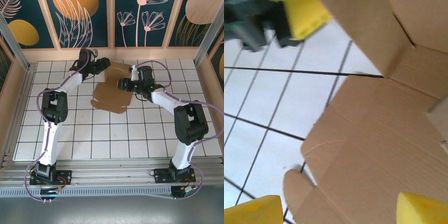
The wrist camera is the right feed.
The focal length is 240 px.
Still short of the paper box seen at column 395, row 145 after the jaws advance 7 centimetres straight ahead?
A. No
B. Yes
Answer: B.
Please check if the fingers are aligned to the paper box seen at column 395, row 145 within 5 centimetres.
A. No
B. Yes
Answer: A.
